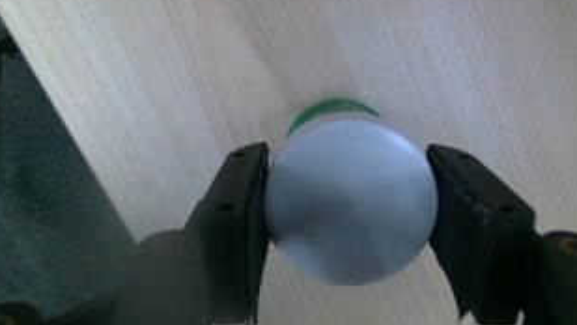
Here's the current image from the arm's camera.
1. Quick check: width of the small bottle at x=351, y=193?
approx. 0.038 m
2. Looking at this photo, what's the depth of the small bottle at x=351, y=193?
approx. 0.087 m
